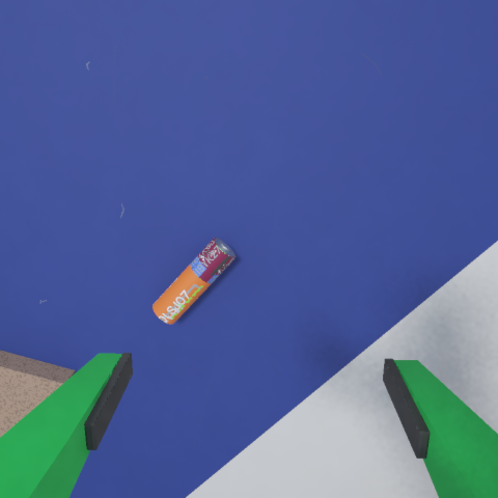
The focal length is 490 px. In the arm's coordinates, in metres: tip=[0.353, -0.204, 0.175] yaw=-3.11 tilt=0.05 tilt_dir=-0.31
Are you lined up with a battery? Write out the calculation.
Battery: at (193, 280)
Where the gripper would land: (275, 199)
Error right in the picture ≈ -0.056 m
Error up in the picture ≈ -0.055 m
Picture right, in the arm's axes = (cos(yaw), sin(yaw)) = (cos(-3.11), sin(-3.11)) = (-1.000, -0.032)
Picture up, in the arm's axes = (-sin(yaw), cos(yaw)) = (0.032, -1.000)
Move = error right * picture right + error up * picture up = -0.056 * (-1.000, -0.032) + (-0.055) * (0.032, -1.000) = (0.054, 0.057) m
Target = tip + move = (0.353, -0.204) + (0.054, 0.057) = (0.407, -0.147) m
Distance to move = sqrt(0.054^2 + 0.057^2) = 0.079 m
Lined up (within 0.02 m)? 0.079 >= 0.02, so no
